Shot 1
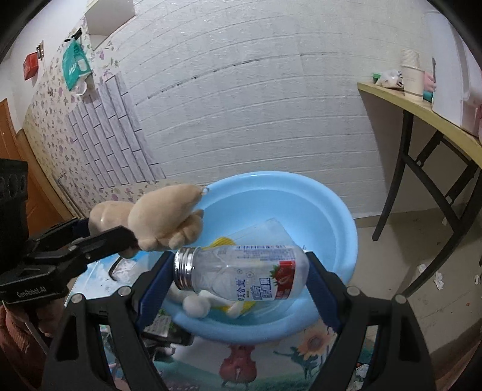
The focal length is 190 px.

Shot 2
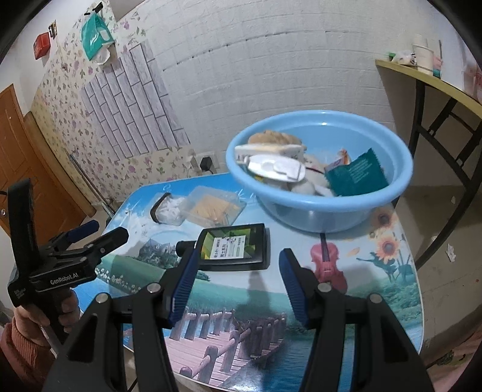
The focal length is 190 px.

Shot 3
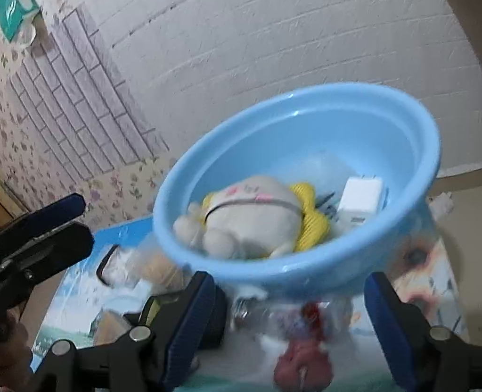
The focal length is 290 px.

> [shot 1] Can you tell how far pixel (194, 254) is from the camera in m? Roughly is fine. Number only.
0.11
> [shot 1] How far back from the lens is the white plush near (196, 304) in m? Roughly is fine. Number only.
0.15
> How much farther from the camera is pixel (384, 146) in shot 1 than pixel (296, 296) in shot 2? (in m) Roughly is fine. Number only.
0.48
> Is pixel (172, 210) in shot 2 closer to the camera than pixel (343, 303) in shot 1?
no
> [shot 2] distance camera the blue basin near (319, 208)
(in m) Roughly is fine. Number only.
0.14
